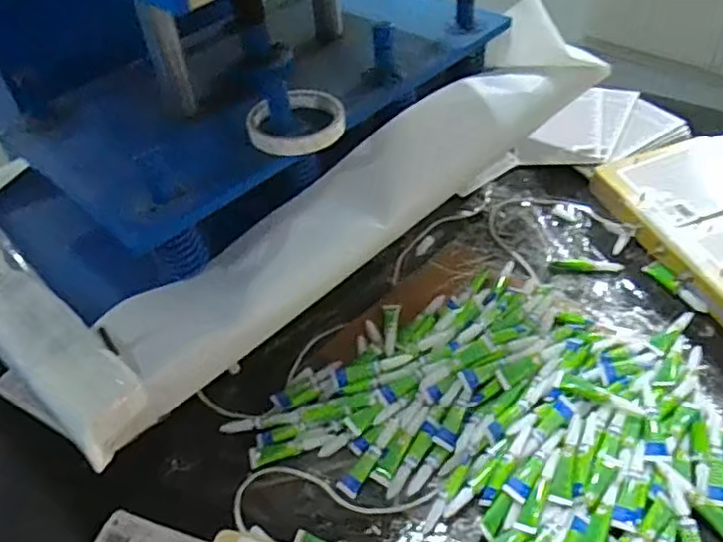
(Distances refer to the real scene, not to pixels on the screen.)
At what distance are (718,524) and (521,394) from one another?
186 millimetres

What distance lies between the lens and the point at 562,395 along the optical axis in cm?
60.9

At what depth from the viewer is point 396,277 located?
76.8 centimetres

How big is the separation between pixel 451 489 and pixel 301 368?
0.665 ft

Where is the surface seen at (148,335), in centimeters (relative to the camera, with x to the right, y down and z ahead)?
(-17.5, 5.3, 51.9)

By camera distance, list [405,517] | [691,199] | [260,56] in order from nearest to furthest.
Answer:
[405,517], [260,56], [691,199]

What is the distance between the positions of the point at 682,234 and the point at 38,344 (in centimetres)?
67.2

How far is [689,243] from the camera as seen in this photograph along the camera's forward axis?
0.72 meters

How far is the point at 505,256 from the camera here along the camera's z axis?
0.78 m

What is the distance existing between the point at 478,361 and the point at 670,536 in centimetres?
21.2

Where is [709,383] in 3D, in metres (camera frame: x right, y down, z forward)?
(0.338, 0.109, 0.638)

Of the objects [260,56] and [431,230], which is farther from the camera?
[431,230]

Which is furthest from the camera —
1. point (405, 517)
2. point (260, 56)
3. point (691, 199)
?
point (691, 199)

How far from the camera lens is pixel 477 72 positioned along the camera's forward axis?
74.0 cm

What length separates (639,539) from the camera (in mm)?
525

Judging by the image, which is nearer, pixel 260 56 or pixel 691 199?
pixel 260 56

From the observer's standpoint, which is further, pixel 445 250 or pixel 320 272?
pixel 445 250

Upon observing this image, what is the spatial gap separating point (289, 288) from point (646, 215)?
1.470ft

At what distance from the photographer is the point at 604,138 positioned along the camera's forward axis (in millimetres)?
894

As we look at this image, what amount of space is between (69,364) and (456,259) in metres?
0.45

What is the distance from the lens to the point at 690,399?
621 millimetres

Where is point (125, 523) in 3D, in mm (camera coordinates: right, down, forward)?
(-215, 230, 575)

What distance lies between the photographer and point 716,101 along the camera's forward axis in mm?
2530
